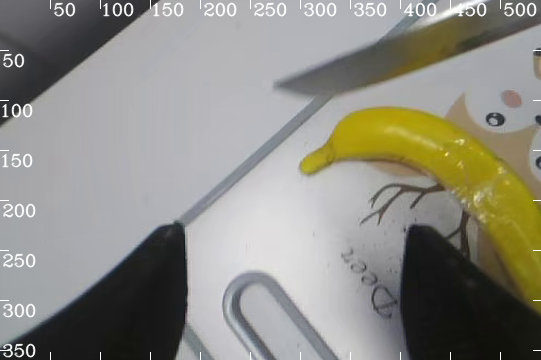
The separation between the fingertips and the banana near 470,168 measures 8 inches.
